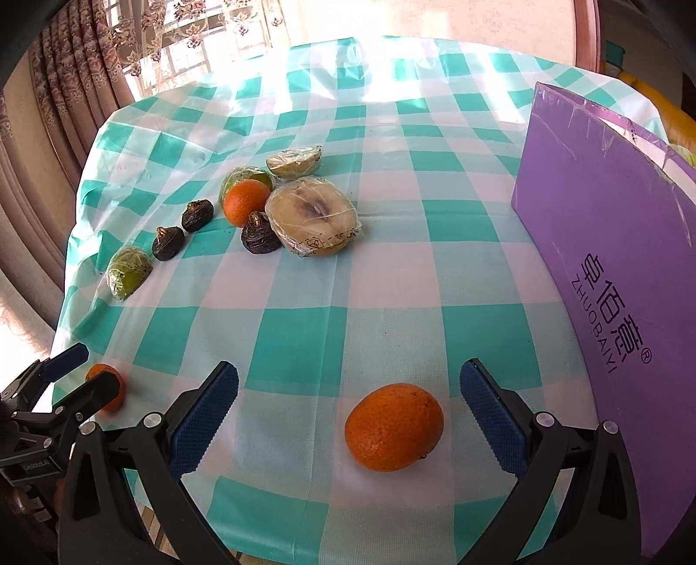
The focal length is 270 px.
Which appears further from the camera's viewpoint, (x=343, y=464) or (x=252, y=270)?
(x=252, y=270)

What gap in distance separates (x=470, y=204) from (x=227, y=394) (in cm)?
22.7

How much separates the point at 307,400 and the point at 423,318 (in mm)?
79

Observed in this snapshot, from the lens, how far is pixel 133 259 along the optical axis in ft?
0.668

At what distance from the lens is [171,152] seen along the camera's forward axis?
34.0 centimetres

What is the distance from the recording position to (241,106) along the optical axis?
0.435m

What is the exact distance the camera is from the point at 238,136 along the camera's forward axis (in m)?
0.422

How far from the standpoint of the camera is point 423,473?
0.098 metres

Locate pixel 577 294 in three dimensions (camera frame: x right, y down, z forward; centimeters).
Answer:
(13.5, 0.3, 11.6)

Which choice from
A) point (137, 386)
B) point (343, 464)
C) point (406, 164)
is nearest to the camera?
point (343, 464)

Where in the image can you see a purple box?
[617, 261]

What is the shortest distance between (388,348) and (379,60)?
1.811 ft

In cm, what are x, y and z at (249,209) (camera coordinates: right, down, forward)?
(-8.3, -6.5, 20.4)

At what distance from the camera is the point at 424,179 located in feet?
0.798

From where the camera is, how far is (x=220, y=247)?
0.221 metres

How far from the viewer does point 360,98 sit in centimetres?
43.1

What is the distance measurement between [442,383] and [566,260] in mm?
110

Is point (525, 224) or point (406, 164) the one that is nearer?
point (525, 224)
